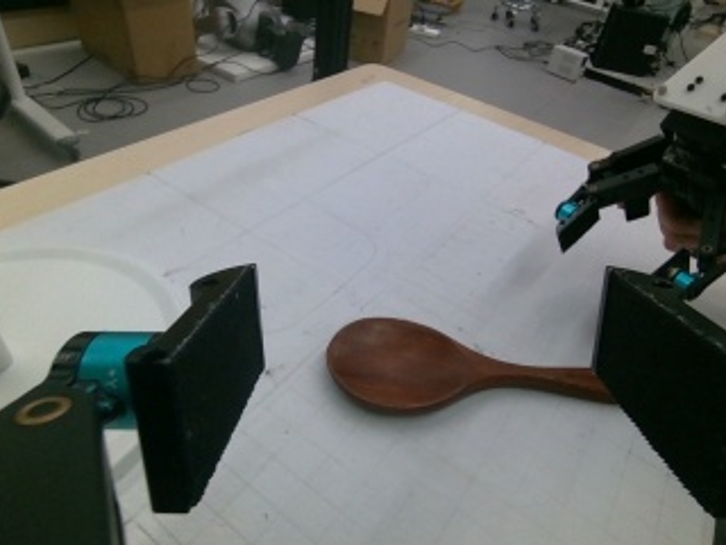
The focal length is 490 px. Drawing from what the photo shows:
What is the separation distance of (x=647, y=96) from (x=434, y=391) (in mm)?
3159

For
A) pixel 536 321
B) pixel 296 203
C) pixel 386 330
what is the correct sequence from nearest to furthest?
pixel 386 330 < pixel 536 321 < pixel 296 203

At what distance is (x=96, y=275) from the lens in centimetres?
34.6

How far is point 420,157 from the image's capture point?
21.93 inches

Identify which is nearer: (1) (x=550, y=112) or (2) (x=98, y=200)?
(2) (x=98, y=200)

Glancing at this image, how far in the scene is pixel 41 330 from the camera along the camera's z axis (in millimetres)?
307

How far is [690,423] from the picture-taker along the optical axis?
0.073 metres

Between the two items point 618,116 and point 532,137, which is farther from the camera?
point 618,116

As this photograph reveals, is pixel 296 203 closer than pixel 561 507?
No

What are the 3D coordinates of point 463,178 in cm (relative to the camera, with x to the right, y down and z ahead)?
(11.0, -10.3, 53.3)

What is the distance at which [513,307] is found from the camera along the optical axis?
15.17 inches

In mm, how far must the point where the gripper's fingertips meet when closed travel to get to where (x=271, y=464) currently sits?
194

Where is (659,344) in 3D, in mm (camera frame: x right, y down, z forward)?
(50, 12, 81)

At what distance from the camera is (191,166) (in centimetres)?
48.5

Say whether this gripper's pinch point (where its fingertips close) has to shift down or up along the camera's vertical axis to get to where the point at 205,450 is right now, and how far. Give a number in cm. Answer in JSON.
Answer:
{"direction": "down", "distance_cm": 2.0}

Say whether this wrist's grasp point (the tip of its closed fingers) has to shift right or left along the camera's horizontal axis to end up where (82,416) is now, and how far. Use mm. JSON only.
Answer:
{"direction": "left", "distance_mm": 48}

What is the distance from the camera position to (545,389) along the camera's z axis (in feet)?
1.063

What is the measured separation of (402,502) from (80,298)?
242 mm

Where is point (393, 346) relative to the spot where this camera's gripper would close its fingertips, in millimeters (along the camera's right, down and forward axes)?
(7, 42, 215)

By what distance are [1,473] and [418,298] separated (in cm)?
33.8

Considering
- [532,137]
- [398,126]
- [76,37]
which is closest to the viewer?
[398,126]

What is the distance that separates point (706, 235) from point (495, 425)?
0.187 m

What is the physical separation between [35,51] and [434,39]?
2.177 m

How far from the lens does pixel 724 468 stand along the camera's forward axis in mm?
67

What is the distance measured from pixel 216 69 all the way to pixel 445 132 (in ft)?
6.428

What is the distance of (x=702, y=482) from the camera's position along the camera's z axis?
7.1 cm

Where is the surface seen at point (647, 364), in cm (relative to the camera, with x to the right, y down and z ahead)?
(5.0, 1.6, 8.4)
